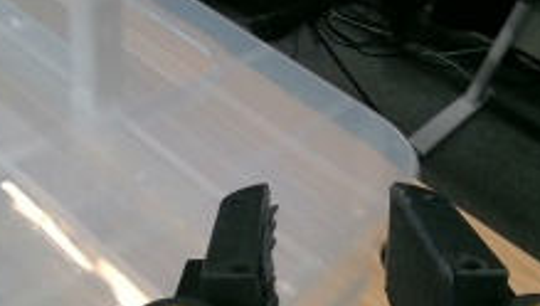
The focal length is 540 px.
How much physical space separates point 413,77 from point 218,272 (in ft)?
5.96

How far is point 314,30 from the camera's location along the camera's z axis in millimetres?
1886

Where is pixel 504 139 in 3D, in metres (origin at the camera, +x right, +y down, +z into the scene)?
(0.732, -0.042, 1.653)

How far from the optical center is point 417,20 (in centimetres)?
190.1

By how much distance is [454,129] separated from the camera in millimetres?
1622

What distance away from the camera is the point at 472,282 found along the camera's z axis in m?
0.07

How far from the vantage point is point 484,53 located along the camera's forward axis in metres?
1.94

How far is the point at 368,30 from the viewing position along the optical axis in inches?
77.25

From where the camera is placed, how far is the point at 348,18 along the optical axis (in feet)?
6.54

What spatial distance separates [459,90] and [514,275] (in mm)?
1493

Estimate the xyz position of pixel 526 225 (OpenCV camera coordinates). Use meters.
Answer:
(0.686, 0.194, 1.397)

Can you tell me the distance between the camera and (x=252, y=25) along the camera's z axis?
5.813 ft

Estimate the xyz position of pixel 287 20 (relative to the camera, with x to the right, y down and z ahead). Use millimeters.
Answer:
(60, -437, 1820)

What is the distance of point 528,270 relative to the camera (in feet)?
1.38
